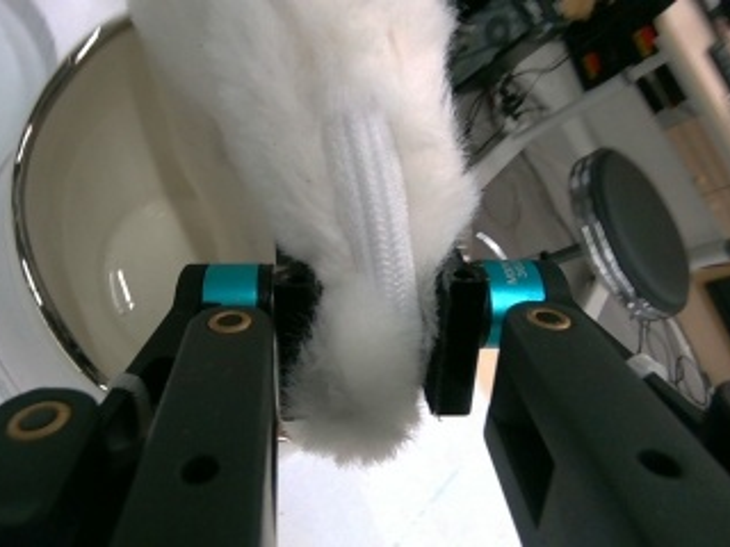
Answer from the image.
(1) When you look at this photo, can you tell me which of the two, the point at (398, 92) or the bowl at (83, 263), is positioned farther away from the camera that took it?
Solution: The bowl at (83, 263).
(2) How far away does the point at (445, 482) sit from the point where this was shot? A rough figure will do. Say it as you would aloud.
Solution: Twenty-six centimetres.
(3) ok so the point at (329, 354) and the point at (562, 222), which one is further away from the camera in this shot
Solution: The point at (562, 222).
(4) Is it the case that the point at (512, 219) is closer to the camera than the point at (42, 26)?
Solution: Nope.
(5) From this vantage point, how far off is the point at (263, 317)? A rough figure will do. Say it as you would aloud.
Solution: Eight centimetres.
